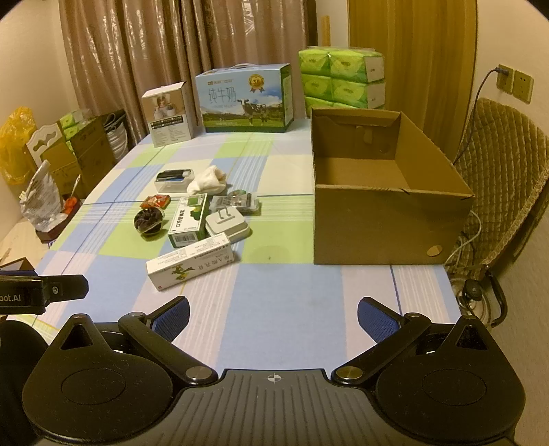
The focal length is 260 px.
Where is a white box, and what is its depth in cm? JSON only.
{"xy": [172, 268], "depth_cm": 33.4}
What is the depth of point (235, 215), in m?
0.416
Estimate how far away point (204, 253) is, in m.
0.346
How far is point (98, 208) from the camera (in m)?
0.529
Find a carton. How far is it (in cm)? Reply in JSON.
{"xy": [391, 200], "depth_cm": 27.0}
